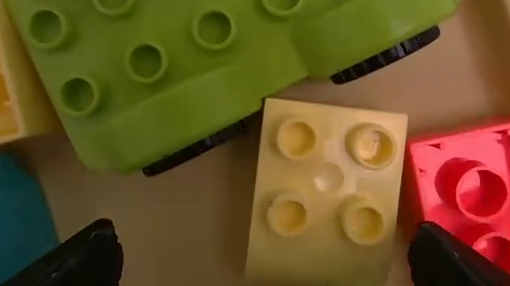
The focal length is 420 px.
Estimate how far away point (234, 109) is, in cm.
8.6
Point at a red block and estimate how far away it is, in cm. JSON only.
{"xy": [483, 182], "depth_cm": 10.2}
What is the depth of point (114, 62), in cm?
9.0
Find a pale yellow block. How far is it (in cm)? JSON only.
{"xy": [330, 160], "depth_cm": 9.2}
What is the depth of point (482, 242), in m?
0.100
